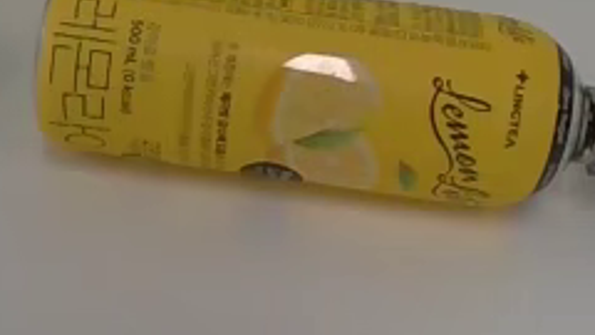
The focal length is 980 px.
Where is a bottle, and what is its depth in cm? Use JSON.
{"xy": [127, 63], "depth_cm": 30.1}
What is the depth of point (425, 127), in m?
0.296
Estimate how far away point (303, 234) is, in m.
0.320
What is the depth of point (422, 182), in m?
0.308
